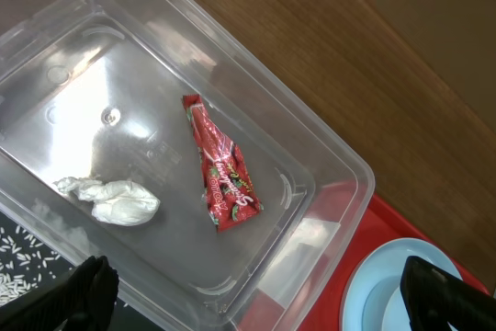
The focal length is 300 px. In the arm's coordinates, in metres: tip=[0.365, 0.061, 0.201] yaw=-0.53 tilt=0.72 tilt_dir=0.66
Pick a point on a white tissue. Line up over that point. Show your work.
White tissue: pixel (125, 203)
Spot straight below the gripper: (191, 242)
Error right in the picture ~ -0.060 m
Error up in the picture ~ 0.032 m
Picture right, in the arm's axes = (cos(yaw), sin(yaw)) = (cos(-0.53), sin(-0.53)) = (0.863, -0.506)
Picture up, in the arm's axes = (-sin(yaw), cos(yaw)) = (0.506, 0.863)
Move = error right * picture right + error up * picture up = -0.060 * (0.863, -0.506) + 0.032 * (0.506, 0.863) = (-0.036, 0.058) m
Goal = tip + move = (0.365, 0.061) + (-0.036, 0.058) = (0.329, 0.119) m
Distance to move = sqrt((-0.036)**2 + 0.058**2) = 0.068 m
Lined up before moving (within 0.02 m)? 0.068 >= 0.02, so no
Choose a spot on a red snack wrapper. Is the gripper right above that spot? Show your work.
Red snack wrapper: pixel (233, 202)
Spot straight below the gripper: (191, 242)
Error right in the picture ~ 0.038 m
Error up in the picture ~ 0.038 m
Picture right, in the arm's axes = (cos(yaw), sin(yaw)) = (cos(-0.53), sin(-0.53)) = (0.863, -0.506)
Picture up, in the arm's axes = (-sin(yaw), cos(yaw)) = (0.506, 0.863)
Move = error right * picture right + error up * picture up = 0.038 * (0.863, -0.506) + 0.038 * (0.506, 0.863) = (0.052, 0.014) m
Goal = tip + move = (0.365, 0.061) + (0.052, 0.014) = (0.417, 0.075) m
Distance to move = sqrt(0.052**2 + 0.014**2) = 0.054 m
Lined up (within 0.02 m)? 0.054 >= 0.02, so no
